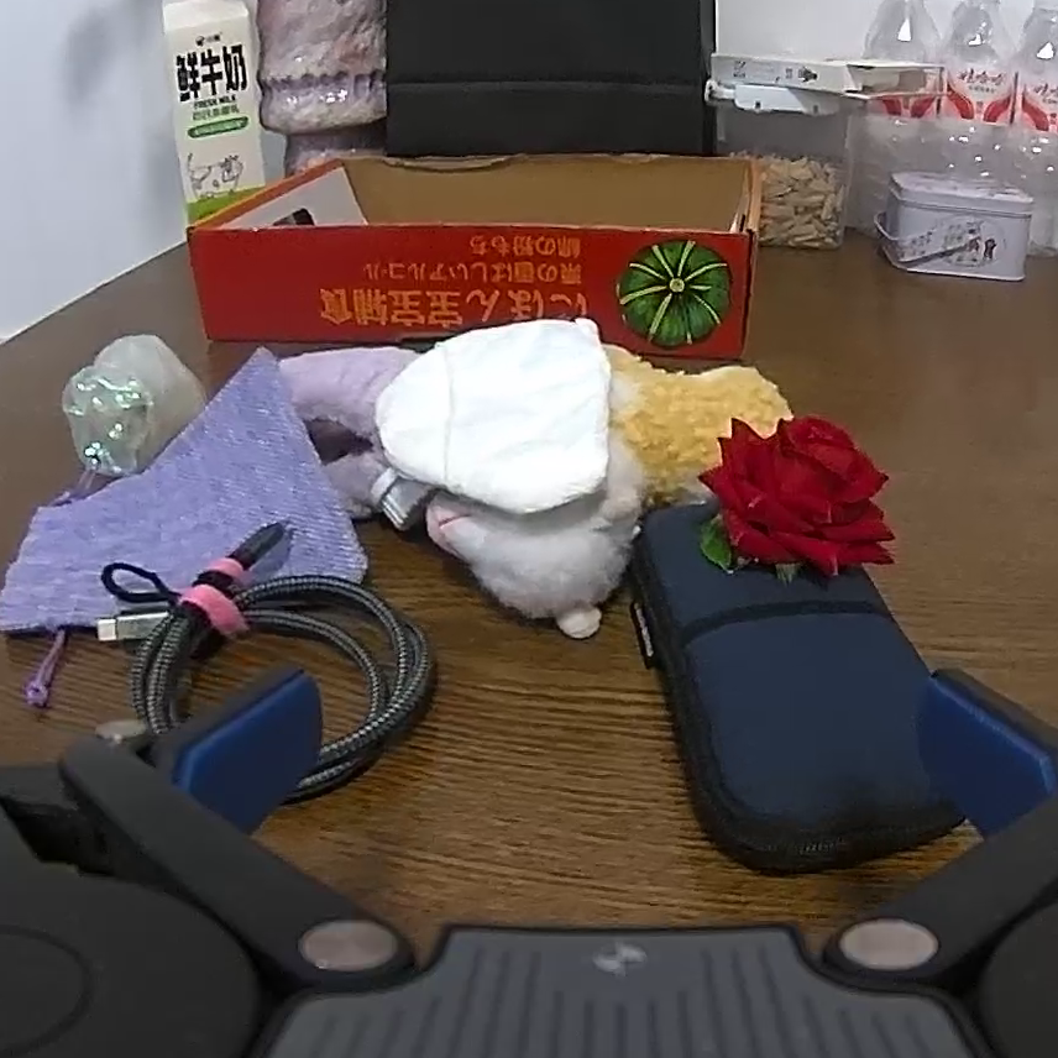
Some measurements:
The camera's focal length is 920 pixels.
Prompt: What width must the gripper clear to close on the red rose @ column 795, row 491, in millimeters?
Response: 45 millimeters

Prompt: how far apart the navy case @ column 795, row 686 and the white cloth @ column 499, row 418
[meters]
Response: 0.124 meters

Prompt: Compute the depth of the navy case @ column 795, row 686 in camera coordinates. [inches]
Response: 8.8 inches

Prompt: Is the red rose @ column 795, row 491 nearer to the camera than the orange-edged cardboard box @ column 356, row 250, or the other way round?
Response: The red rose

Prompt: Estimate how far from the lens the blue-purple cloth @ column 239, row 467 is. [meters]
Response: 0.323 meters

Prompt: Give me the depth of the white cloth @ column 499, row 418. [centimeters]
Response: 28.6 centimeters

